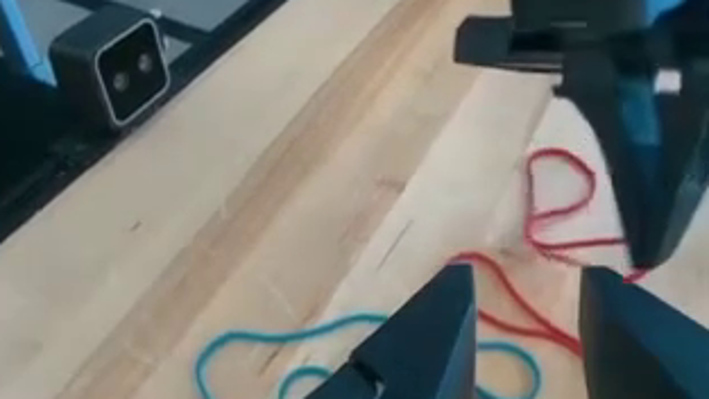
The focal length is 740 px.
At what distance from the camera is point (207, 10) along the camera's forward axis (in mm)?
2026

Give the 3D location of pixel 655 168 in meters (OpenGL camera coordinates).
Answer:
(0.113, 0.011, -0.263)

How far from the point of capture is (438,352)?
7.6 centimetres

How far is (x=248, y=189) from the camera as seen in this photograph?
0.368m

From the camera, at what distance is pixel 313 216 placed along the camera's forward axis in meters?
0.356

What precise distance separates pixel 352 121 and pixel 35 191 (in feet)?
0.508

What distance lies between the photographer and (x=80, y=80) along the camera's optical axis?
36.3 cm

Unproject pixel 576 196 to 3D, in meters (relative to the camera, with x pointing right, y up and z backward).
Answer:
(0.115, 0.002, -0.367)

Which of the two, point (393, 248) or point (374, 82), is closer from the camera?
point (393, 248)

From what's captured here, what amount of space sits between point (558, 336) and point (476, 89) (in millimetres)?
175

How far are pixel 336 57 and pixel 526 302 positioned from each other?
0.203 metres

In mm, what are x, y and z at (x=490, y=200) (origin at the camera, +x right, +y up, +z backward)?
(69, 0, -364)

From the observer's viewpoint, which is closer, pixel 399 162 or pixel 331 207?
pixel 331 207

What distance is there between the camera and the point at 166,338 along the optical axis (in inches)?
12.16

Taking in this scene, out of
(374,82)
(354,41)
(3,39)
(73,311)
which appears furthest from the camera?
(3,39)

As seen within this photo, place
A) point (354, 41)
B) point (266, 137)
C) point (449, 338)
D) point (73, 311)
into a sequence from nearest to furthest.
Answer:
point (449, 338) → point (73, 311) → point (266, 137) → point (354, 41)

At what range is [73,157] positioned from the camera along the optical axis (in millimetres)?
377

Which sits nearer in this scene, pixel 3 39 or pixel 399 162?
pixel 399 162

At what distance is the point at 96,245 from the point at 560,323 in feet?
0.673

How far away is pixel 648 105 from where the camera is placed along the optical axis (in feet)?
0.863

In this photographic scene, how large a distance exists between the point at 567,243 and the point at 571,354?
63 millimetres

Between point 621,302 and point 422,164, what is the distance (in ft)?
0.975

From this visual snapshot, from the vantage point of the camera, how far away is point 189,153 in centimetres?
38.7
